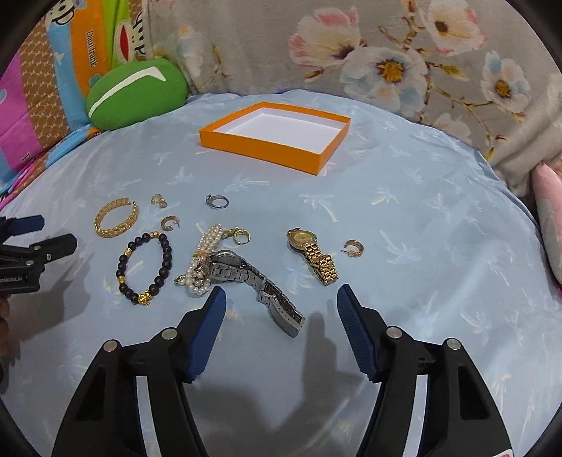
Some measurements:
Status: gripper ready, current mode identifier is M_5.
Question: Tell me how far into the scene the silver watch at (253, 278) sits, measured from the camera.
Answer: The silver watch at (253, 278) lies at roughly 151 mm from the camera.

Question: Taking depth into account, what's the distance between the gold watch at (314, 255) and the silver watch at (253, 278)?
Answer: The vector from the gold watch at (314, 255) to the silver watch at (253, 278) has a length of 52 mm.

Question: Which is farther away in this picture, the empty orange box at (267, 148) or the gold watch at (314, 255)?
Answer: Of the empty orange box at (267, 148) and the gold watch at (314, 255), the more remote from the camera is the empty orange box.

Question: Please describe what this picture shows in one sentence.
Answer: Several pieces of jewellery and watches lie on a pale patterned sheet in front of black gripper fingers, with an open orange and white box and a green cushion farther back.

Question: depth check: the surface at (257, 401) vs the surface at (407, 120), which is farther
Answer: Measured from the camera, the farther of the surface at (257, 401) and the surface at (407, 120) is the surface at (407, 120).

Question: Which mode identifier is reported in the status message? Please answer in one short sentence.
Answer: The reported mode identifier is M_5.

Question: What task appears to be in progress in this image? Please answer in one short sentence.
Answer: The gripper appears to be picking up jewellery and watches, possibly to place them in the open box.

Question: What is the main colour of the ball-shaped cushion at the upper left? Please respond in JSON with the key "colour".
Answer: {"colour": "green"}

